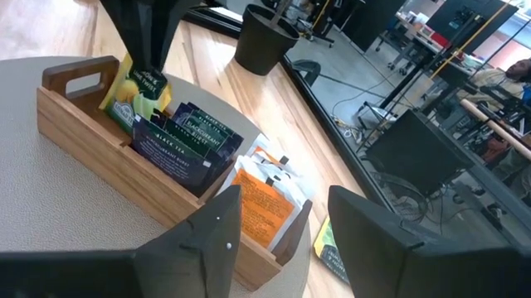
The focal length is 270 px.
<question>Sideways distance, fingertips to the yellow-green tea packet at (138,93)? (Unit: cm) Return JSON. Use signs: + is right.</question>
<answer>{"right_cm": -12.7}</answer>
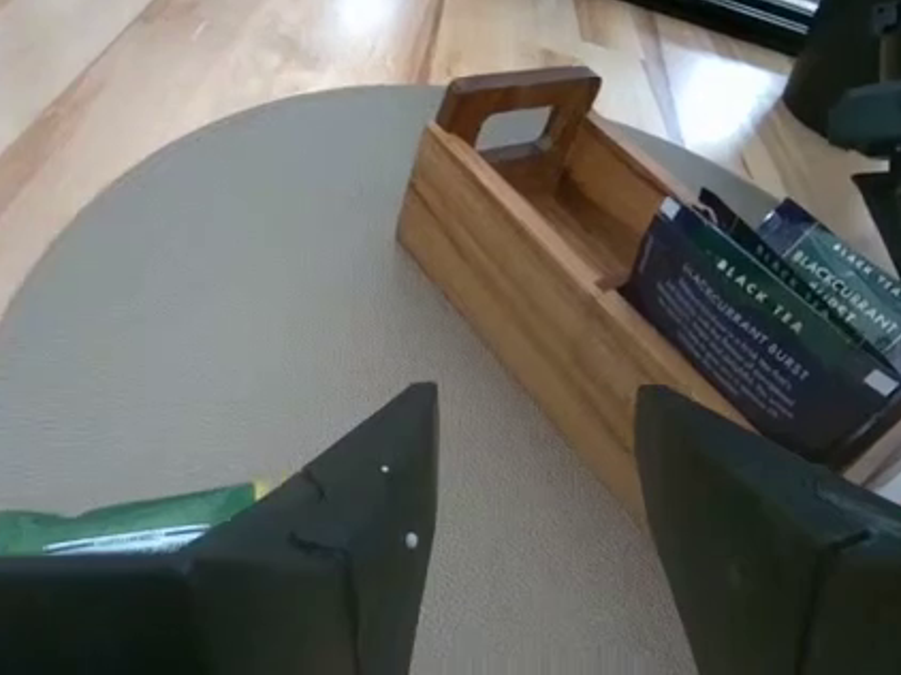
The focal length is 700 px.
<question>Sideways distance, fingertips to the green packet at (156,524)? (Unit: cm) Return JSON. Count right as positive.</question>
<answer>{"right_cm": -8.3}</answer>
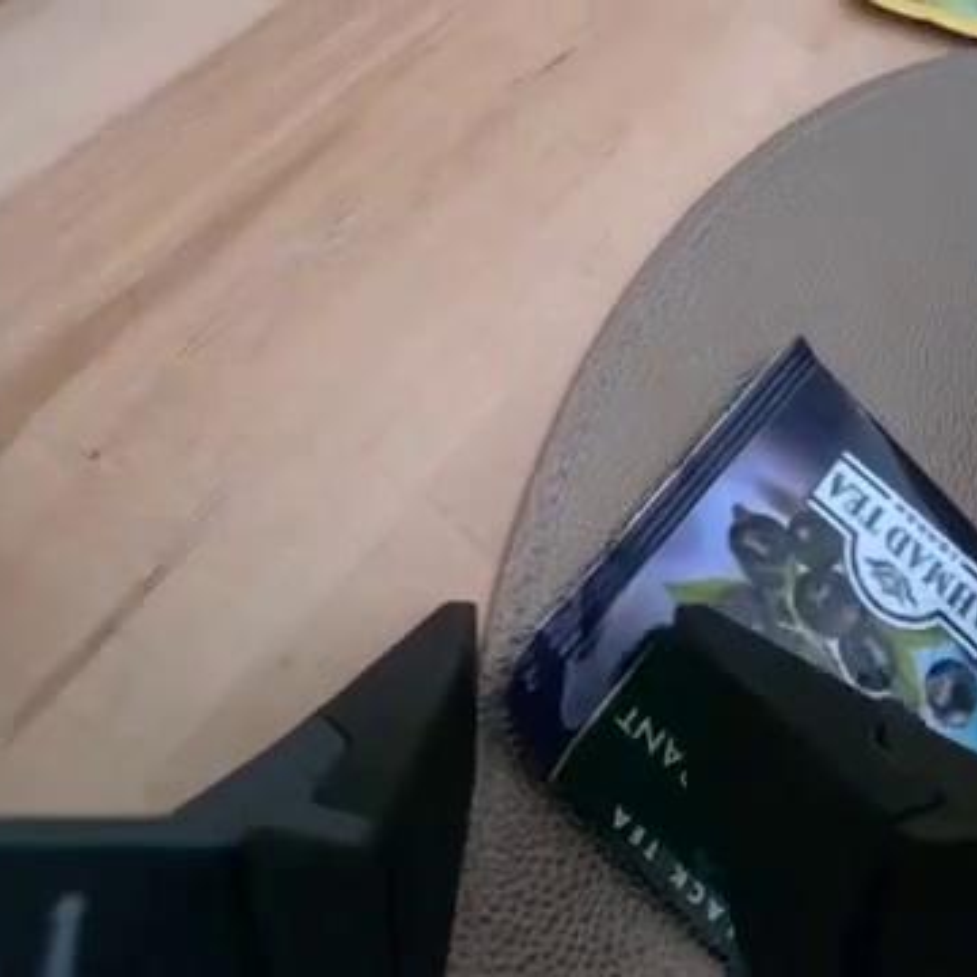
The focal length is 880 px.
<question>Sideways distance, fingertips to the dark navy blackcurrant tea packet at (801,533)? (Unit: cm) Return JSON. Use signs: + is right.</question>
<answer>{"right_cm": 2.8}</answer>
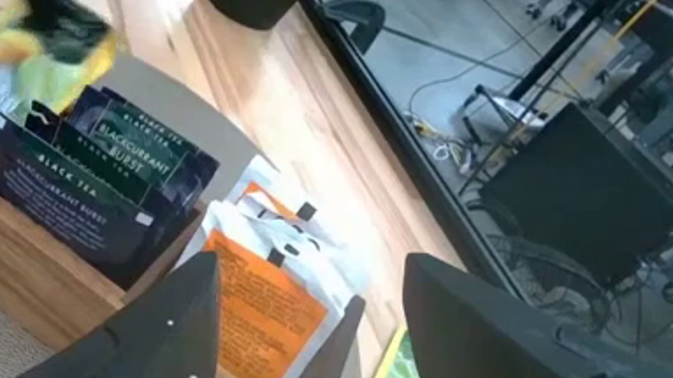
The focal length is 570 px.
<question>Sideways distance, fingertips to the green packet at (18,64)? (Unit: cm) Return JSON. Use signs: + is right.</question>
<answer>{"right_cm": -12.1}</answer>
